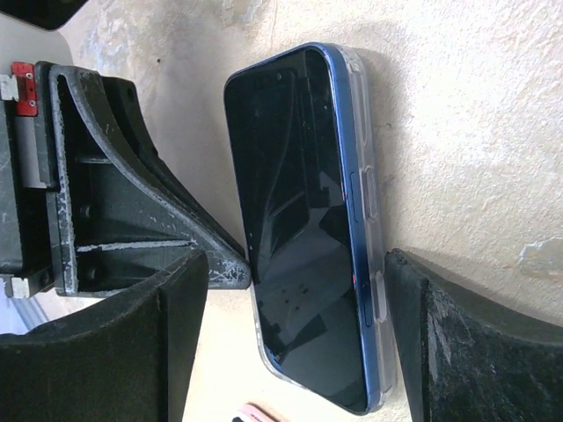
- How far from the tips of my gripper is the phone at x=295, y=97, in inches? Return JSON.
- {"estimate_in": 2.4}
